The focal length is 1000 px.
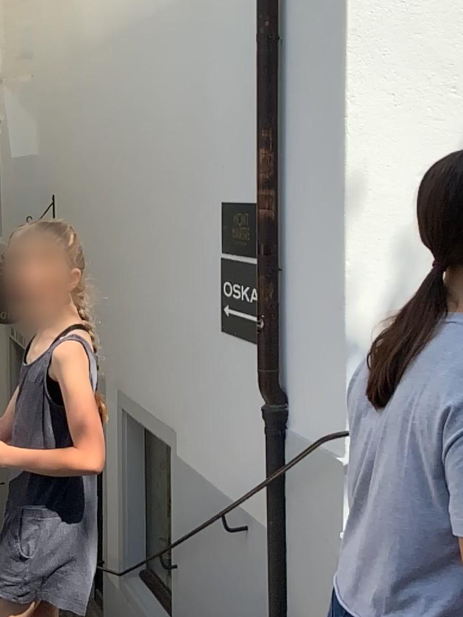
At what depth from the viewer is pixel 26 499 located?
92.5 inches

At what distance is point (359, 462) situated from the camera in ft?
5.00

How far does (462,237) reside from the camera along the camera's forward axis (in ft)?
4.88

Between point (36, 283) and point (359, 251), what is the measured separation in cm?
213

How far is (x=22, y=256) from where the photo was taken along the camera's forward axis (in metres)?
2.30

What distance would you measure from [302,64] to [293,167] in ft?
1.46

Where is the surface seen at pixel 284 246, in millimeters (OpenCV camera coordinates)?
(236, -277, 4506)

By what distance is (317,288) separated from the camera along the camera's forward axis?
4342 millimetres

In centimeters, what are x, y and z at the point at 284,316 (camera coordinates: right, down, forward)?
(24, 4, 456)

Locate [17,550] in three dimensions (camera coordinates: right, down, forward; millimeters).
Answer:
(-503, 568, 2374)

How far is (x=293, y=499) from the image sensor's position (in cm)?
461

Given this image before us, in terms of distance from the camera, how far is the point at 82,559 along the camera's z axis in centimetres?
239

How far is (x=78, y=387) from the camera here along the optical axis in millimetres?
2329

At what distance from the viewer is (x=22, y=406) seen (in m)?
2.35
